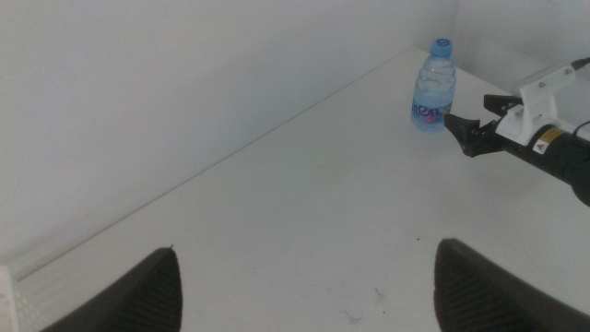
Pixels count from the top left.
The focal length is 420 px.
Does the bottle @ <433, 84> appear closer to the camera than the surface at <387, 59> in this picture?

Yes

Camera-to-surface at <340, 173> range? Give it in cm.

70.8 cm

Is the surface at <589, 156> nearer the camera than the surface at <508, 182> is?

Yes

Tell me how far into the scene the surface at <451, 36> sits, measured from the camera. Give it in cm.

100.4 cm

